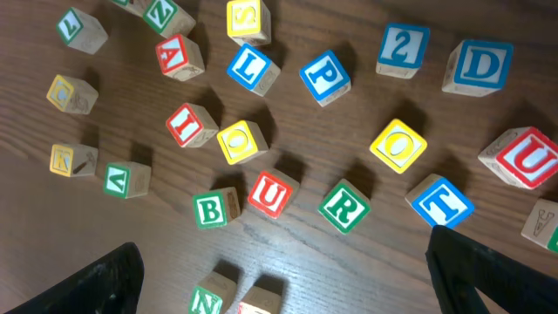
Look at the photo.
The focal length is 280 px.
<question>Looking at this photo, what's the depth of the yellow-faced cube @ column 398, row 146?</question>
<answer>approximately 0.203 m</answer>
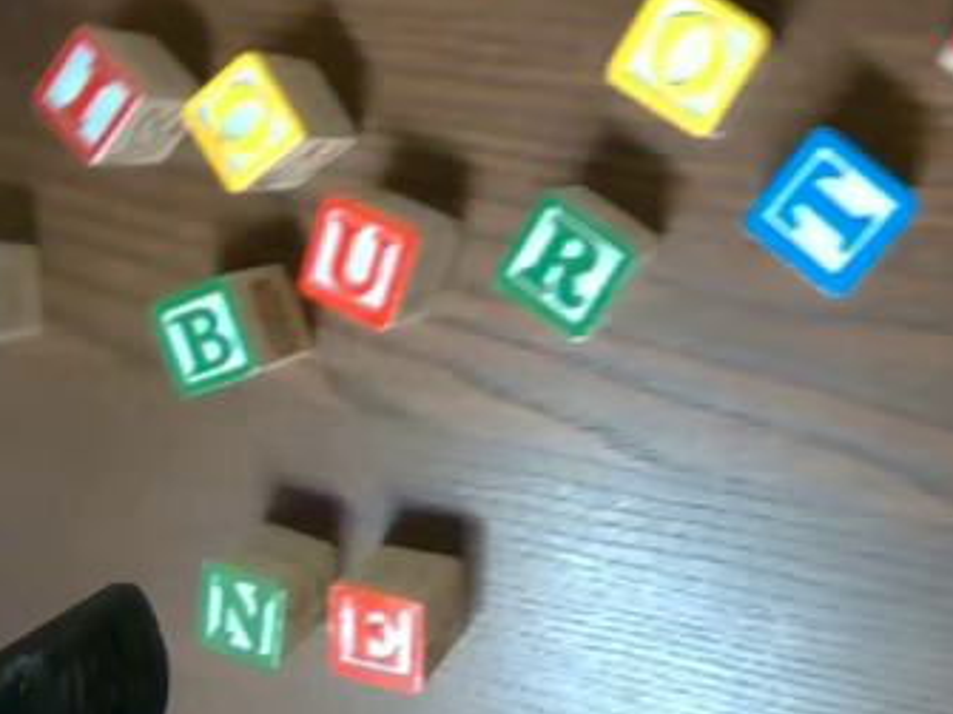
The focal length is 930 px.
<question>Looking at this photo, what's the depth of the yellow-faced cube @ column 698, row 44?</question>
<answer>approximately 0.221 m</answer>
